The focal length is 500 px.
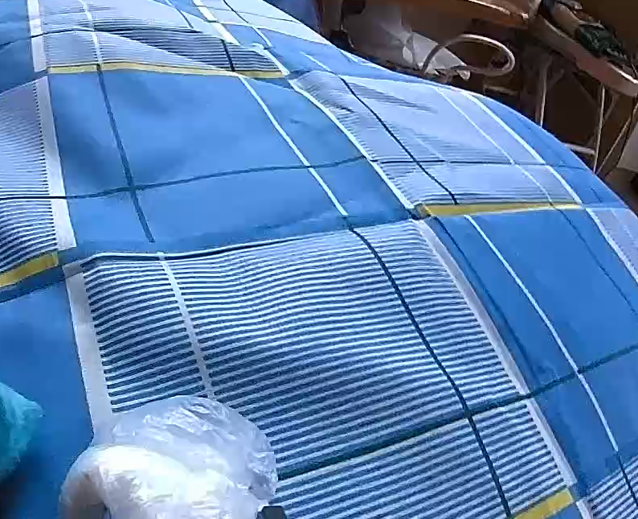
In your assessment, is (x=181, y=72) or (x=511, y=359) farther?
(x=181, y=72)

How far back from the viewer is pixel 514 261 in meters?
0.264

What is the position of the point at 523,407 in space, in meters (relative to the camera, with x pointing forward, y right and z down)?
(0.197, 0.092, 0.057)

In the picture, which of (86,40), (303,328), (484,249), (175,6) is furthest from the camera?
(175,6)

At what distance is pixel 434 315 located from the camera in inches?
8.57

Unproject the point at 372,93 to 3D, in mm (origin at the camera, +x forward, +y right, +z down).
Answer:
(363, 46, -127)

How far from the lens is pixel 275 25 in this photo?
19.26 inches

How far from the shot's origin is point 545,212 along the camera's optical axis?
1.029ft

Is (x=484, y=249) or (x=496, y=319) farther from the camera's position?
(x=484, y=249)

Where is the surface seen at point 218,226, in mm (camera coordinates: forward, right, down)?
(226, -45, -16)

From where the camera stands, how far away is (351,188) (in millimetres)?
270

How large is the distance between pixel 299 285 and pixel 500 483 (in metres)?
0.115

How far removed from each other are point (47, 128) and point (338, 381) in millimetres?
207

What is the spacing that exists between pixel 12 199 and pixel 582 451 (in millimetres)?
289

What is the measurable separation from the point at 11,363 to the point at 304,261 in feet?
0.426

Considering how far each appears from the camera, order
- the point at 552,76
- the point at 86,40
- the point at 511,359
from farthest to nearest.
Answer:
the point at 552,76, the point at 86,40, the point at 511,359

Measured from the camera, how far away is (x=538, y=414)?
0.644ft

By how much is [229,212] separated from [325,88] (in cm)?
16.1

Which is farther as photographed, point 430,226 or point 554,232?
point 554,232

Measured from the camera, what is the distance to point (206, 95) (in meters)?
0.302

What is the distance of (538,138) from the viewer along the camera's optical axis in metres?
0.407

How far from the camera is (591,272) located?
0.935 feet

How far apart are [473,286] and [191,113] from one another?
0.185 metres
